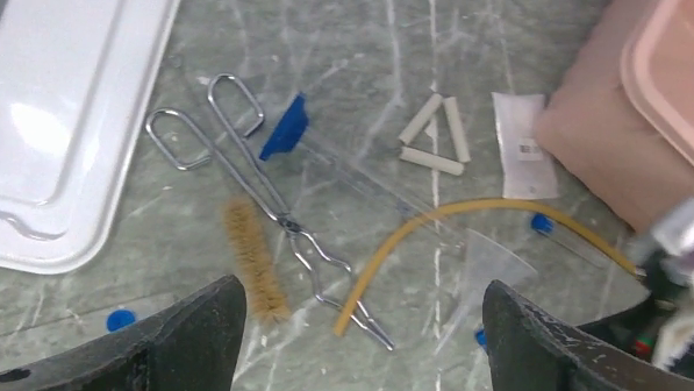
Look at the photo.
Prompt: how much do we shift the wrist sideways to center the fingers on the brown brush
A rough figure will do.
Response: 9 centimetres left

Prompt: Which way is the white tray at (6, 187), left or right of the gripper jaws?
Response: Left

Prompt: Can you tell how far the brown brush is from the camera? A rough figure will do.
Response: About 34 centimetres

